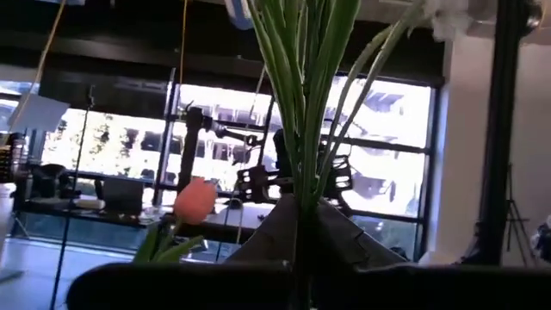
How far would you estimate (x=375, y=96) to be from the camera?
10.725 feet

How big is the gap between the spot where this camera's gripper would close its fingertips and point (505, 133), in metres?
0.557

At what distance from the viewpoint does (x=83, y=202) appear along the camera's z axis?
1.942 metres

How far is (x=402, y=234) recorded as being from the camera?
320.8 centimetres

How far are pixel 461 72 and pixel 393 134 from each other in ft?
2.989

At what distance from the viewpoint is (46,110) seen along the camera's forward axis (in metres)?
2.791

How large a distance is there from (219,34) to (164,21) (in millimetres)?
674

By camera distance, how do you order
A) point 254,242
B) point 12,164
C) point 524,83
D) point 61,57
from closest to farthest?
point 254,242 < point 12,164 < point 524,83 < point 61,57

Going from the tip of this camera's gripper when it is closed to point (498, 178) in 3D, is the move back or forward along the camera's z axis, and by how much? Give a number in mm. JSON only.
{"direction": "forward", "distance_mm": 386}

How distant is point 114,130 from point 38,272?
5.117 feet

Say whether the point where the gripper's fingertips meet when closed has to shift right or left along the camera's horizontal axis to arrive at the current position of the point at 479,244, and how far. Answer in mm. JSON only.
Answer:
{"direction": "right", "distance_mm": 369}

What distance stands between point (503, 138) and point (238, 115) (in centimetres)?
284.1

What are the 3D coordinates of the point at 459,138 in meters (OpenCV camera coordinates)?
(1.871, -0.198, 2.854)

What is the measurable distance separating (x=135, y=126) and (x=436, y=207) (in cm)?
346.5

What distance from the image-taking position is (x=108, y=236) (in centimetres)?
317.4

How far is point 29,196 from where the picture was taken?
71.68 inches

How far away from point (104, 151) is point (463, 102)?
397.4 cm

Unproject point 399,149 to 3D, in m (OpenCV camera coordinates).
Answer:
(1.419, -0.093, 3.236)

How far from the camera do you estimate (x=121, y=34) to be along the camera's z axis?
3.210m

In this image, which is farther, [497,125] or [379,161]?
[379,161]

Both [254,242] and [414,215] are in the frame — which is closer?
[254,242]

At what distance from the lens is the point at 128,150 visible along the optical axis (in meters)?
3.215

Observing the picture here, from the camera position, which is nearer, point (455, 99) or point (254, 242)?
point (254, 242)

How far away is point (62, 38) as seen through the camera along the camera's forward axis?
10.521ft

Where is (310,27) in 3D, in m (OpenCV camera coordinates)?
(0.011, -0.043, 0.091)

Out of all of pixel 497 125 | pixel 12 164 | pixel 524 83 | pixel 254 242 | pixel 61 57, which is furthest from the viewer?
pixel 61 57

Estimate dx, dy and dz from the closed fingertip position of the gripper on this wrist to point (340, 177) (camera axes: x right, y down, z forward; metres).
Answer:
(0.083, 0.011, 0.305)
